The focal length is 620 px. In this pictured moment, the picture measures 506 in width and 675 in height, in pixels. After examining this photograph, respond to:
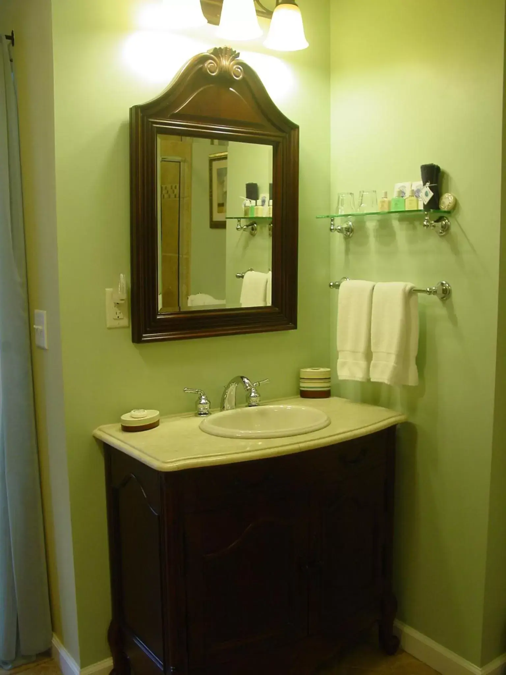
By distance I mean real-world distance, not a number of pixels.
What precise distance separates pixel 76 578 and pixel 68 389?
61cm

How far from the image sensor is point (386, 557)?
7.00 feet

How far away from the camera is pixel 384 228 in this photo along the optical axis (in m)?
2.21

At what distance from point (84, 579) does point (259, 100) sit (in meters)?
1.68

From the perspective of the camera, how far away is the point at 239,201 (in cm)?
218

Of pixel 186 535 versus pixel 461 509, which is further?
pixel 461 509

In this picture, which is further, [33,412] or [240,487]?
[33,412]

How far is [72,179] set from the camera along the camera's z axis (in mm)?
1851

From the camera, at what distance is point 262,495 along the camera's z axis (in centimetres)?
176

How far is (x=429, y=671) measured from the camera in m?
2.10

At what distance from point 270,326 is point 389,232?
54 cm

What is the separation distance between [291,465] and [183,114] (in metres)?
1.14

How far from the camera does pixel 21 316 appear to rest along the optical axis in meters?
2.05

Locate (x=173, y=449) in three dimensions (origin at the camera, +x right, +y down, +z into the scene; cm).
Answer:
(-22, 31, 172)

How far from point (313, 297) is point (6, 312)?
3.67 feet

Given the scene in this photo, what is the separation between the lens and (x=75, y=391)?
1.91 m

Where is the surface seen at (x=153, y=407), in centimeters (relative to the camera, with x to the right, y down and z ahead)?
(-33, 23, 205)

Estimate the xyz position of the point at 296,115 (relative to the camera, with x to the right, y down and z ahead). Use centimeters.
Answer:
(16, -82, 230)

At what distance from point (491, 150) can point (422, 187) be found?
23 cm

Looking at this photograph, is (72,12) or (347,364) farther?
(347,364)

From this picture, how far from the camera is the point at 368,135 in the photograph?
7.36ft
